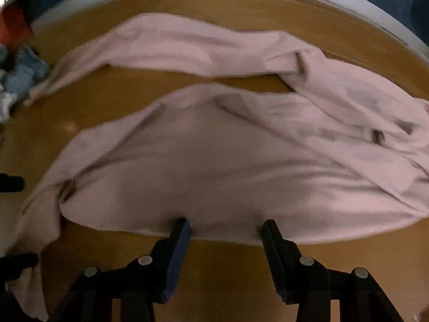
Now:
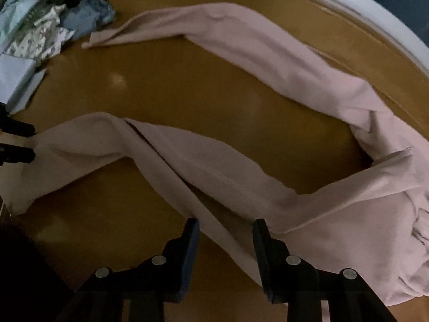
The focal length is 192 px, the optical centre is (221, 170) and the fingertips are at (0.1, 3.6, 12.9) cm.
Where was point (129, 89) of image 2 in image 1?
[76, 129]
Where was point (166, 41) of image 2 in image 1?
[95, 75]
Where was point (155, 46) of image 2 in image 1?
[87, 83]
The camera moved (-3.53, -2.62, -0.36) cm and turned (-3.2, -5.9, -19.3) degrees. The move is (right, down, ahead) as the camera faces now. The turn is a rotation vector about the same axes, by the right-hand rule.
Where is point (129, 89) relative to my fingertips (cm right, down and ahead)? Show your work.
In image 1: (76, 129)
Lens distortion: too large to triangulate
Estimated depth: about 19.1 cm
Right of the camera: about -10.8 cm
Down from the camera: about -9.4 cm
From the fingertips = (right, down, depth) - fingertips = (-10.8, -9.4, 19.1) - (0.1, 3.6, 12.9) = (-10.9, -13.0, 6.2) cm
Would the fingertips close on that exact spot? no
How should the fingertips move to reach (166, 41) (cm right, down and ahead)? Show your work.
In image 1: (95, 75)
Lens distortion: too large to triangulate
Estimated depth: about 21.5 cm
Right of the camera: about -7.7 cm
Down from the camera: about -17.7 cm
From the fingertips = (right, down, depth) - fingertips = (-7.7, -17.7, 21.5) - (0.1, 3.6, 12.9) = (-7.8, -21.3, 8.6) cm
Would the fingertips close on that exact spot? no
